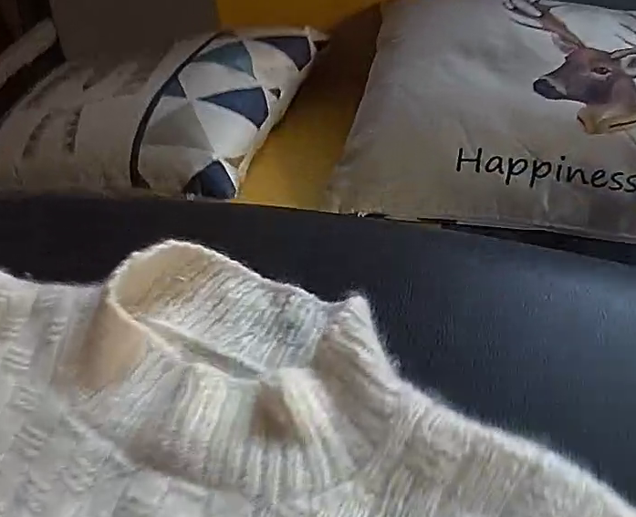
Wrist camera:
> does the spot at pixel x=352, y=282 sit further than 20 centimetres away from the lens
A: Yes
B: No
A: Yes
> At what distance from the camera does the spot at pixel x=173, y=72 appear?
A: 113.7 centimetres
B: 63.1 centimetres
B: 63.1 centimetres
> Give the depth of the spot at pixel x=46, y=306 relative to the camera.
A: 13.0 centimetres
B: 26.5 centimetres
B: 26.5 centimetres
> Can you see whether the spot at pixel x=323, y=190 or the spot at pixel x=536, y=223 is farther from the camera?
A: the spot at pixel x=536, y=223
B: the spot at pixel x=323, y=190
B: the spot at pixel x=323, y=190
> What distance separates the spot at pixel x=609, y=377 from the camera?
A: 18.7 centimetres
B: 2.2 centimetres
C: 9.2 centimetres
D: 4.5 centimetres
A: 18.7 centimetres
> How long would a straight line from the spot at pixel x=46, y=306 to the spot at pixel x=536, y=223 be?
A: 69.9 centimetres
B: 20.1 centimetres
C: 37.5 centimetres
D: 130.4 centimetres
C: 37.5 centimetres
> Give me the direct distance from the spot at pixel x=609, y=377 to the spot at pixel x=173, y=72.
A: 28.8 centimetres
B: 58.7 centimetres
B: 58.7 centimetres
